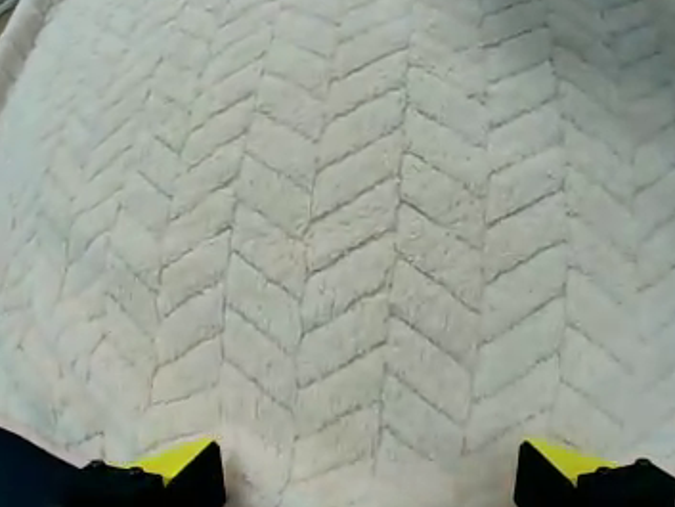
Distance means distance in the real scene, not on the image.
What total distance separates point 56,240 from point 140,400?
78 millimetres

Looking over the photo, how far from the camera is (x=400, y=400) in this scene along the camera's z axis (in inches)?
4.25

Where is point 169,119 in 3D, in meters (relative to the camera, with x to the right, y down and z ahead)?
(-0.064, -0.052, 0.139)

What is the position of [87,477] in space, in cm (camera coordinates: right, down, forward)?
(-5.6, 4.7, 6.6)

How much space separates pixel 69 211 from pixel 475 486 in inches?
7.05

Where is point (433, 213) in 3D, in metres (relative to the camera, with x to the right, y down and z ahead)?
(0.028, -0.012, 0.116)

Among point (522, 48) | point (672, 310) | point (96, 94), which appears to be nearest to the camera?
point (672, 310)

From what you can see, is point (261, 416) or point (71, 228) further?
point (71, 228)

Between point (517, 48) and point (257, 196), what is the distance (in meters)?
0.10

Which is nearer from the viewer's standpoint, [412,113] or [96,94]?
[412,113]

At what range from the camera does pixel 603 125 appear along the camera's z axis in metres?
0.11

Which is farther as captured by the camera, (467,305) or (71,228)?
(71,228)

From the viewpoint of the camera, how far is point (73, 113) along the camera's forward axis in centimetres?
15.1

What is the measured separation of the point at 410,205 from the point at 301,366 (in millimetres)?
57

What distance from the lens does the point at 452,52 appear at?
124 millimetres

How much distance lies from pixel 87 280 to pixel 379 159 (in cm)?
11.5

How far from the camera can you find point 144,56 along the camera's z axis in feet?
0.49

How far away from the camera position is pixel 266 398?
4.50 inches

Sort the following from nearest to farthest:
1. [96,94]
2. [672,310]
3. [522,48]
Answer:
[672,310], [522,48], [96,94]

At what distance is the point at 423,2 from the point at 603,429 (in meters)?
0.16

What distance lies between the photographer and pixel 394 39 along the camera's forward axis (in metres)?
0.13

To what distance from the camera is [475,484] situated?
99 millimetres

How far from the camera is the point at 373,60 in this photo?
128 mm
